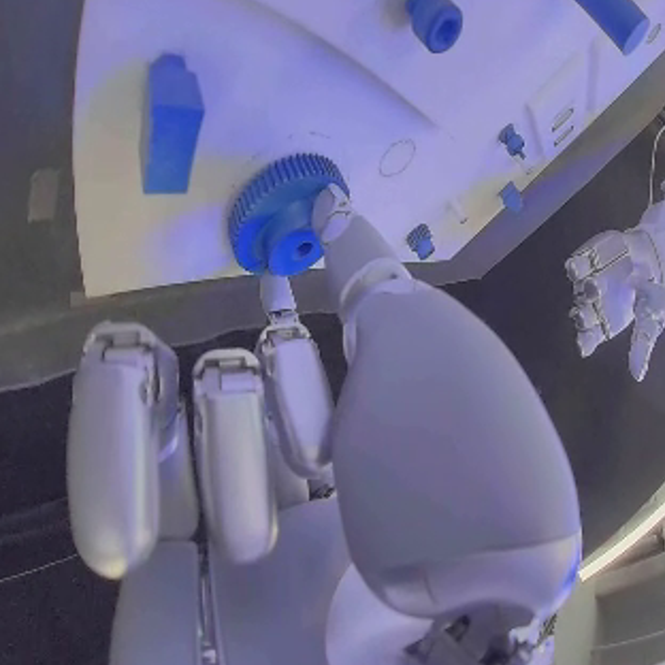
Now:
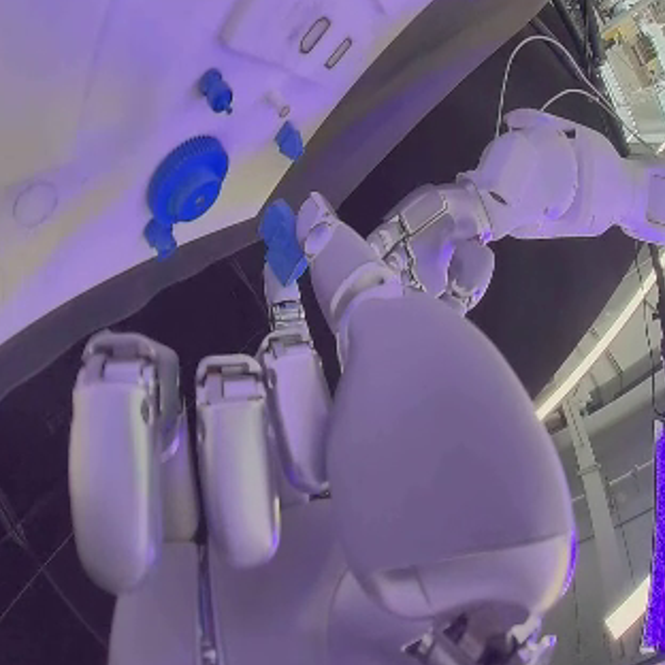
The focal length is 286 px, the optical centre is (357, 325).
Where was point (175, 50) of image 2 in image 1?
[512, 96]
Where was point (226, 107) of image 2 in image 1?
[523, 151]
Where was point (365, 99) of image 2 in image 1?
[550, 177]
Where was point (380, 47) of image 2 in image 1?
[577, 135]
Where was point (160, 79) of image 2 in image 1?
[495, 112]
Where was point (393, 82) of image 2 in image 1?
[568, 165]
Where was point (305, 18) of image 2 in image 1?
[565, 104]
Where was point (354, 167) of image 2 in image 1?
[512, 241]
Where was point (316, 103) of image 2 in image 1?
[530, 171]
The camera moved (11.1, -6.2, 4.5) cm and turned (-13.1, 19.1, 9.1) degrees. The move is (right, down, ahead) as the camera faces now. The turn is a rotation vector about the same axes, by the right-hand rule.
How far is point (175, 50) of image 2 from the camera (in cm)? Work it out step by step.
In image 1: (512, 96)
Lens distortion: too large to triangulate
Estimated depth ≈ 9.1 cm
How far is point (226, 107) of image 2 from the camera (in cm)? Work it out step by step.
In image 1: (523, 151)
Lens distortion: too large to triangulate
Estimated depth ≈ 12.6 cm
